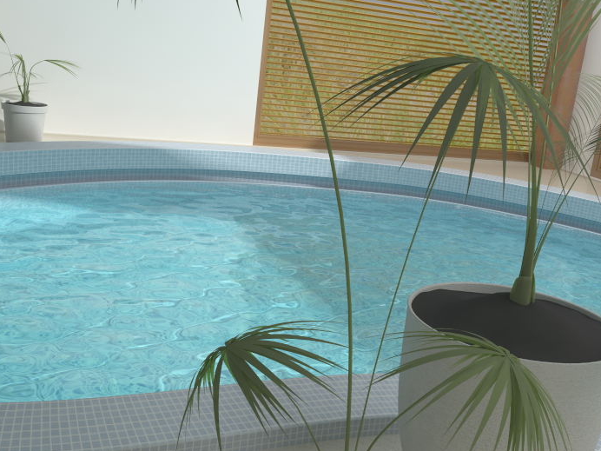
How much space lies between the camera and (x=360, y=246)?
633 centimetres

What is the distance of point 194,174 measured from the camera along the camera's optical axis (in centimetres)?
811

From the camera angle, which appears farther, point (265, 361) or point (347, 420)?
point (265, 361)

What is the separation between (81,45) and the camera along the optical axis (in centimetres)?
803

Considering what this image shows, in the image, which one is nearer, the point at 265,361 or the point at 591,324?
the point at 591,324

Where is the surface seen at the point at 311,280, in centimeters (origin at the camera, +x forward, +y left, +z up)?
(533, -8, -38)

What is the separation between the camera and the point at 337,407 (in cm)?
283

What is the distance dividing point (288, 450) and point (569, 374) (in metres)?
1.07

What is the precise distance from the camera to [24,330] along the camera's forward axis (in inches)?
159

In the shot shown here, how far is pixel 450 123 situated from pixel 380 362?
3.08 metres

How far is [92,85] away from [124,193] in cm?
161

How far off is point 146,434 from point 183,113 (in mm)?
6401

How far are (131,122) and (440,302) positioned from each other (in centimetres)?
656

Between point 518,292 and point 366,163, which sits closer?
point 518,292

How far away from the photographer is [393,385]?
10.0 ft

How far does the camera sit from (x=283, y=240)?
20.5ft

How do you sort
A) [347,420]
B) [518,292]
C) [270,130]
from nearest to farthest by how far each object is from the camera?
[347,420] → [518,292] → [270,130]

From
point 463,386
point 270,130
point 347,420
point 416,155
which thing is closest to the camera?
point 347,420

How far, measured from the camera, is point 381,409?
285cm

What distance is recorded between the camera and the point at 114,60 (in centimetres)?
818

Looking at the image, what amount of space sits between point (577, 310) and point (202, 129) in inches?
263

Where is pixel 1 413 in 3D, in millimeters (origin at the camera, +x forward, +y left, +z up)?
(2570, 969, -611)

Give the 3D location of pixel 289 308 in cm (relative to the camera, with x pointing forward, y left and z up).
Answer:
(474, 7, -51)
